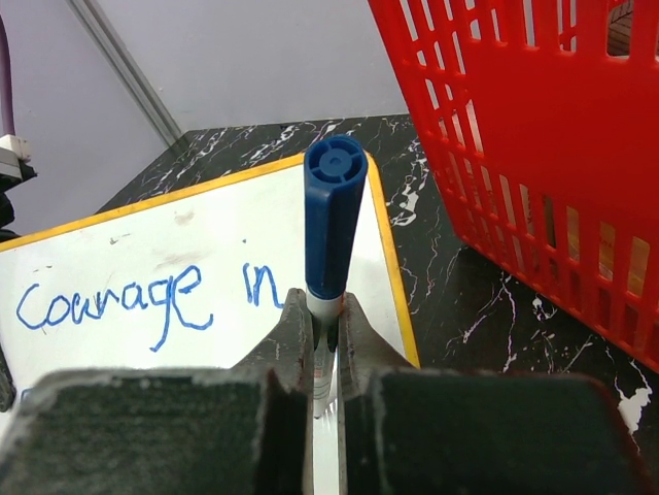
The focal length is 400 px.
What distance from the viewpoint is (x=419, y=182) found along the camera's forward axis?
43.2 centimetres

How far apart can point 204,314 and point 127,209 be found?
0.268 ft

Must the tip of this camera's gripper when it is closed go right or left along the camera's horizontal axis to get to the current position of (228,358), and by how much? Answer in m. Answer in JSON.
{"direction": "left", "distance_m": 0.056}

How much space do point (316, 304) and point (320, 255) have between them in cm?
2.7

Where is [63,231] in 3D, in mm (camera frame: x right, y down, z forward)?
(-174, -13, 256)

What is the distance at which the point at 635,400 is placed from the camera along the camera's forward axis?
0.22m

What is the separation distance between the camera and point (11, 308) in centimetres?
26.5

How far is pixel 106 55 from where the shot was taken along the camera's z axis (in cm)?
68.0

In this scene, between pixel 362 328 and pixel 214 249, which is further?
pixel 214 249

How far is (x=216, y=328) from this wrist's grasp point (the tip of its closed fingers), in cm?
10.1

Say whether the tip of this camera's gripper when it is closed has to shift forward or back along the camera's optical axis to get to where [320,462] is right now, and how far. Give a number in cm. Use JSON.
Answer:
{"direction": "forward", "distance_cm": 4.7}

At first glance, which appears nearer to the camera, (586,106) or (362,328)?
(362,328)

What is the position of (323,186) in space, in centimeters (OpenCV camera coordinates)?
(-0.2, -1.2, 7.2)

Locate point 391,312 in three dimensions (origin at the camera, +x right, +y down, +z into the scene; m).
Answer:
(0.027, 0.028, 0.185)

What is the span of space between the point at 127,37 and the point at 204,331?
0.66 m

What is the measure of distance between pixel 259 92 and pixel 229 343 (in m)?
0.52

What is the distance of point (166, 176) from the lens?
66.7 cm

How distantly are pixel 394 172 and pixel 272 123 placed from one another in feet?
1.00

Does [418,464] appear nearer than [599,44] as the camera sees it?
Yes

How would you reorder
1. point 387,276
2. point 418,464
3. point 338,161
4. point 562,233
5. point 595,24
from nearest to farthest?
point 418,464 < point 338,161 < point 595,24 < point 387,276 < point 562,233

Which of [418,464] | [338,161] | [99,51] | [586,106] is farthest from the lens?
[99,51]

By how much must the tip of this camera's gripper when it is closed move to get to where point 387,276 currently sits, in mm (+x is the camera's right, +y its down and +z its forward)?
(28, -7, 43)

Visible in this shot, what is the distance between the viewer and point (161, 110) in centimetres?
76.1

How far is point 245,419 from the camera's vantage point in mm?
40

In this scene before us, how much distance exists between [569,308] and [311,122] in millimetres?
481

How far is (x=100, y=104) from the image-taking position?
684 mm

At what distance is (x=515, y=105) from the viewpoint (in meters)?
0.18
